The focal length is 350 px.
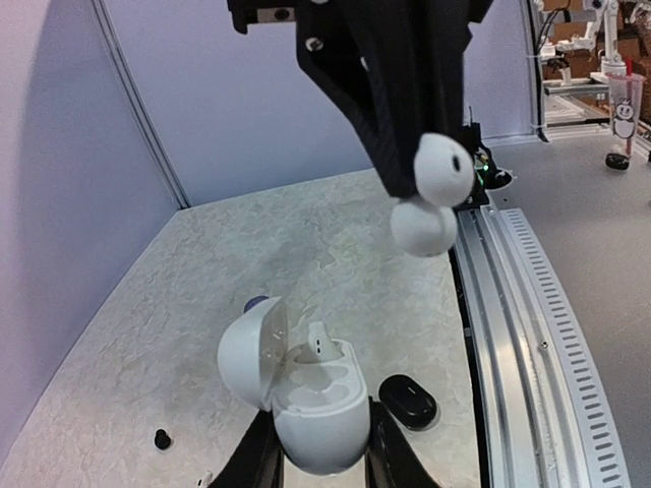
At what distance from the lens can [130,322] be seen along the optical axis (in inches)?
22.25

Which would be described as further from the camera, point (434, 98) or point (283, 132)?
point (283, 132)

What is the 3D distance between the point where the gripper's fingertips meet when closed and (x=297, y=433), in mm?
26

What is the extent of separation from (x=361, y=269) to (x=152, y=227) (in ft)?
2.12

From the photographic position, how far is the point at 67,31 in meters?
0.59

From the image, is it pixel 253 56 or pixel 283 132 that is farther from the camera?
pixel 283 132

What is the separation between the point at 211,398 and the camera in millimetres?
389

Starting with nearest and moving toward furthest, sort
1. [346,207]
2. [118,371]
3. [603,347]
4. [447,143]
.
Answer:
1. [447,143]
2. [603,347]
3. [118,371]
4. [346,207]

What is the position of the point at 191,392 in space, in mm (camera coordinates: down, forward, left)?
(202, 401, 172)

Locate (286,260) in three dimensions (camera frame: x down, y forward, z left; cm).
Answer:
(3.8, 58.9, 6.2)

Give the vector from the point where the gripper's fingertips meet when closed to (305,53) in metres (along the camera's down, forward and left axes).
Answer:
(-0.116, 0.015, 0.006)

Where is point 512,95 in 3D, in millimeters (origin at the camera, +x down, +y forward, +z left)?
(-341, 691, -450)

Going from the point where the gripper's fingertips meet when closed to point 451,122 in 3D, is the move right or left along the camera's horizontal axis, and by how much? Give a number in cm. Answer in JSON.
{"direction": "right", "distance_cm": 2.9}

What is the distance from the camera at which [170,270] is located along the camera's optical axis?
0.68 meters

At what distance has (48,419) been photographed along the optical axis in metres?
0.40

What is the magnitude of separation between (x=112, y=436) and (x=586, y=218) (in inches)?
30.68

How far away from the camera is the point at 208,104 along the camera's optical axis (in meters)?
0.84

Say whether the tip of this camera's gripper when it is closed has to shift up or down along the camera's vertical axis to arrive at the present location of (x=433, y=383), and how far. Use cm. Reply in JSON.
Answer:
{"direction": "down", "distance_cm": 9.9}

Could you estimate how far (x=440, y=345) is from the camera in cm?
36.6

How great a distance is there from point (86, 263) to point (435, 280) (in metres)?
0.71

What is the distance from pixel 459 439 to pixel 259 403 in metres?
0.28

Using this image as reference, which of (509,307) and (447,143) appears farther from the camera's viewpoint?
(509,307)

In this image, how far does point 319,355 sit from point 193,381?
0.41 m

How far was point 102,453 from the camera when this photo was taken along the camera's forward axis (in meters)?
0.34

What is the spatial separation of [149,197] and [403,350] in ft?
2.64

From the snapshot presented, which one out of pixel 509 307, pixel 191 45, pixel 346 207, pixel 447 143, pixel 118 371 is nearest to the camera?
pixel 447 143

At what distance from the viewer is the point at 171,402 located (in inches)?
15.58
